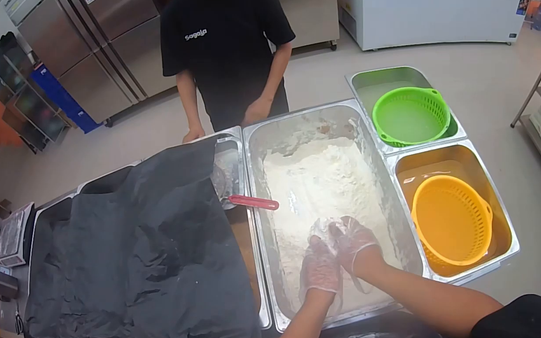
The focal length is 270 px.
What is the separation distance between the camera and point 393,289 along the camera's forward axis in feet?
1.218

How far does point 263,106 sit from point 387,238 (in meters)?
0.655

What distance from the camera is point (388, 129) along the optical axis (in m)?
0.799

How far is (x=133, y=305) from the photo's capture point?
1.767ft

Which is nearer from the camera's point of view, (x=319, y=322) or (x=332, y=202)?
(x=319, y=322)

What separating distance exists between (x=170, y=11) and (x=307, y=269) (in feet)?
2.848

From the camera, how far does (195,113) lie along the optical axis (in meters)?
0.973

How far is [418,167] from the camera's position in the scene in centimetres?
75.8

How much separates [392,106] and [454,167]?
0.892 feet

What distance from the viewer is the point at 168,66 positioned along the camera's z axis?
2.820 ft

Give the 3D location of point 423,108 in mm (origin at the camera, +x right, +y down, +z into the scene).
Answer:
(477, -205, 744)

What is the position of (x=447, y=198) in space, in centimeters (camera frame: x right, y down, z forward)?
(43.2, 6.5, 55.8)

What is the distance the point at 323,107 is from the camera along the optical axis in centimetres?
72.7

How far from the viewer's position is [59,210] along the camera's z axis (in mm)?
830

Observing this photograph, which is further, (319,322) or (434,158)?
(434,158)

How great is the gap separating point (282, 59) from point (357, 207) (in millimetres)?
643

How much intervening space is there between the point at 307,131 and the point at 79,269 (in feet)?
2.706

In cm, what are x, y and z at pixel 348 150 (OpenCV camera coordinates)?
(22.5, -5.5, 76.0)

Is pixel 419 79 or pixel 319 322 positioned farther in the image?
pixel 419 79

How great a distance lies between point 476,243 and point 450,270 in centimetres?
9.6

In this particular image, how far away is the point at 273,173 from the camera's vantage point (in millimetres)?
804
